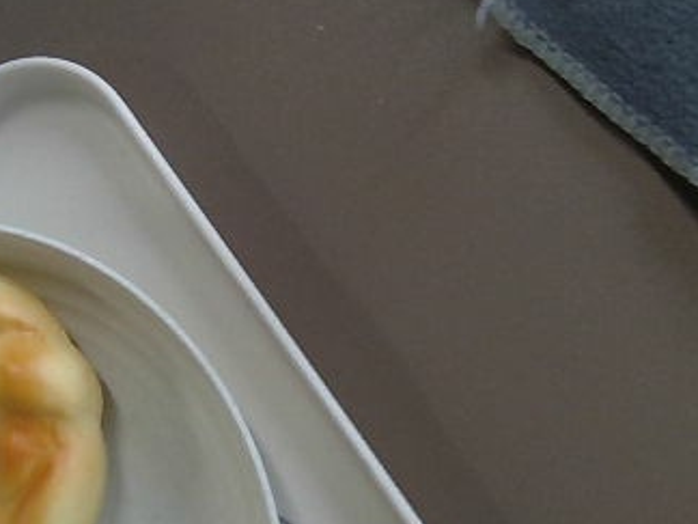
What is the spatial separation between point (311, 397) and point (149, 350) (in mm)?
51

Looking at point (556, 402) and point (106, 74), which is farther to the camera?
point (106, 74)

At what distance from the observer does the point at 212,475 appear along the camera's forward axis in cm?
29.5

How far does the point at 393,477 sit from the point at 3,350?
0.393 feet

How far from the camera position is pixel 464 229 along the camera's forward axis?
29.2 cm

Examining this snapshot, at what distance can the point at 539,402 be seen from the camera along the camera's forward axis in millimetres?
287

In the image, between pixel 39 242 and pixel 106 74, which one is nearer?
pixel 39 242

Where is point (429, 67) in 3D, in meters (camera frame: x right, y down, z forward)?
(0.024, -0.057, 0.297)

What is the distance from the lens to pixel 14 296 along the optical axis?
11.52 inches

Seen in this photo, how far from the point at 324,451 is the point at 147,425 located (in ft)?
0.181

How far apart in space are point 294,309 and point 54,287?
0.244 ft

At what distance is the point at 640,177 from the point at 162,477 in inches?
6.52

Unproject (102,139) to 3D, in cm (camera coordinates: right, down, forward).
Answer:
(-7.9, -4.0, 31.7)

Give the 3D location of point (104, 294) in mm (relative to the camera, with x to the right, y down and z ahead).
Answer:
(-74, 10, 300)

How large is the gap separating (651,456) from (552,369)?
35 millimetres

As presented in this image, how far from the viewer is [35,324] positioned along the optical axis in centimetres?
29.0

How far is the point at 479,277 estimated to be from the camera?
291mm

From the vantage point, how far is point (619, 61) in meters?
0.281

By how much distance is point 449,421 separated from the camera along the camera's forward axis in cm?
29.1

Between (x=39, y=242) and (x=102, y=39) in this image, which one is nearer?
(x=39, y=242)

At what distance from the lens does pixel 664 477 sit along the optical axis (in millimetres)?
280
